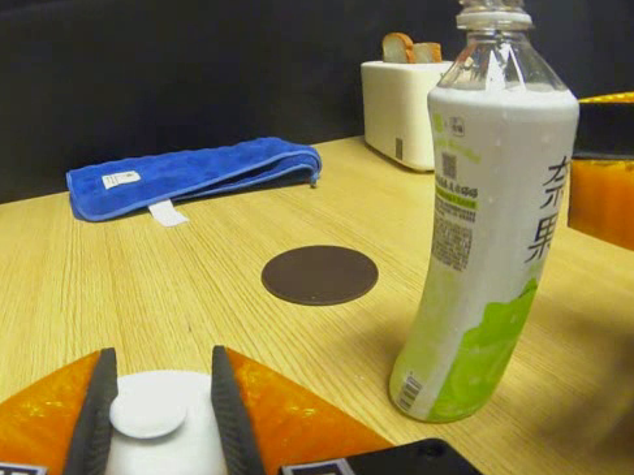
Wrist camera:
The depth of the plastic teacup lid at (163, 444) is 4.3 inches.
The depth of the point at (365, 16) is 23.8 inches.
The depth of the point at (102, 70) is 19.7 inches.
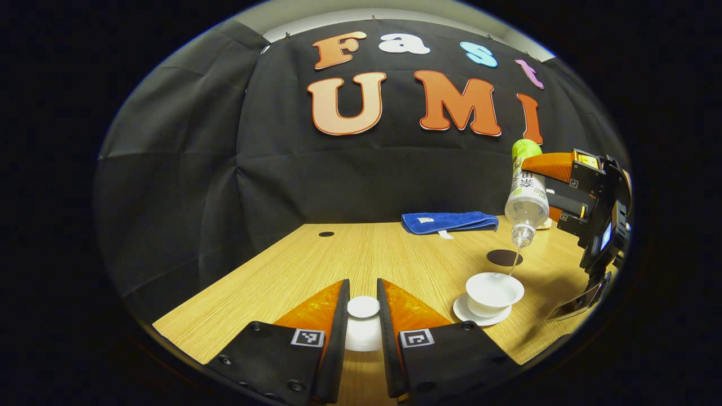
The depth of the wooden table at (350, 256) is 18.0 inches.
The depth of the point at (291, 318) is 3.2 inches.
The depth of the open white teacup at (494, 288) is 6.4 inches.
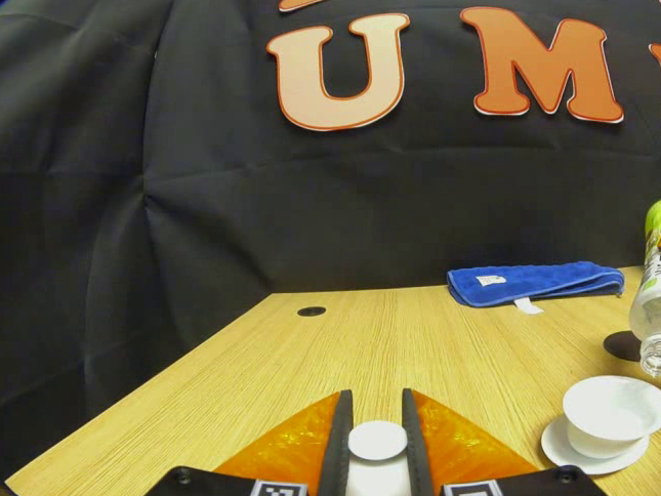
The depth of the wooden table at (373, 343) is 18.6 inches.
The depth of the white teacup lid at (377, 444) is 3.7 inches.
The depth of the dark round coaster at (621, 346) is 11.4 inches.
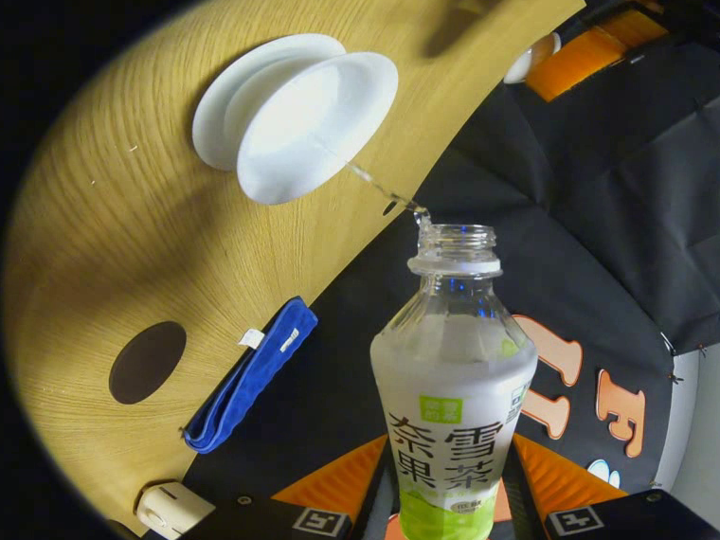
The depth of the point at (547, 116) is 23.9 inches.
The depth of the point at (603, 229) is 27.0 inches.
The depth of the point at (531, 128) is 24.9 inches.
